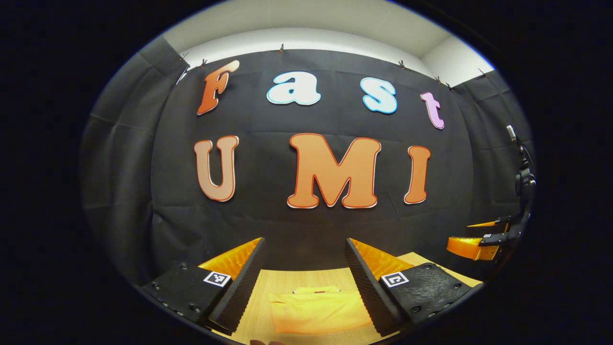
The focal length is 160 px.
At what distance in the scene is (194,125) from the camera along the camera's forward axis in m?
0.60

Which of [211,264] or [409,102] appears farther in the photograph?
[409,102]

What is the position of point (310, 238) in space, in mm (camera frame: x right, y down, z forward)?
(14, 307, 620)

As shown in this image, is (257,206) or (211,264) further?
(257,206)

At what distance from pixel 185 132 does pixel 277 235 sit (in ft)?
2.47

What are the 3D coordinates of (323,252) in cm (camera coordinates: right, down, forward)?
(7.3, 40.0, 62.5)

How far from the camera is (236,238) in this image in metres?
0.61

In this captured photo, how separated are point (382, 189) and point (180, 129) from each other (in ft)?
3.48

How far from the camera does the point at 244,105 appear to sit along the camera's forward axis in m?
0.59

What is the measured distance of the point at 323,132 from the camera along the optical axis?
1.941 feet

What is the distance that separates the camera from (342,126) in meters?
0.59

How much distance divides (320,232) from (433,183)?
634mm

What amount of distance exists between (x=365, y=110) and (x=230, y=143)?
61.7cm

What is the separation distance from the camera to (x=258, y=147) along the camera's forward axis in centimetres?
59.3

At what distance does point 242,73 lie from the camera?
563 mm

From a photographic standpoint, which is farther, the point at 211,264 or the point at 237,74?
the point at 237,74

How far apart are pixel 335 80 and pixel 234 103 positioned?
1.597 feet

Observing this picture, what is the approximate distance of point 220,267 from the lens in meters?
0.08

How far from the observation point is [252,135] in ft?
1.95

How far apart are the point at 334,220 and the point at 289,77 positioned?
76.6 cm

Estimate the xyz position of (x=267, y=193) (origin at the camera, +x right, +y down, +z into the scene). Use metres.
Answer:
(-0.159, 0.080, 0.601)
